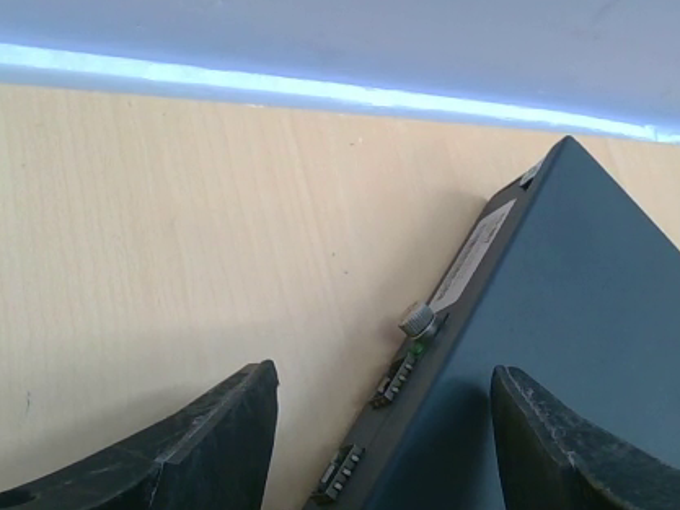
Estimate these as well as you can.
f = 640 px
How far away from the viewer does the spot at (149, 315) sit?

around 16.4 centimeters

If I'm looking through this camera, how far away is the spot at (203, 127)?

around 19.2 centimeters

I want the one farther from the camera, the spot at (372, 465) or the spot at (82, 209).

the spot at (82, 209)

For this image, determine the depth of the spot at (295, 452).

around 16.7 centimeters

Range to the spot at (481, 51)?

around 22.9 centimeters

Range to the spot at (61, 149)?

around 17.1 centimeters

The spot at (203, 127) is how far from the spot at (372, 465)?

around 10.9 centimeters

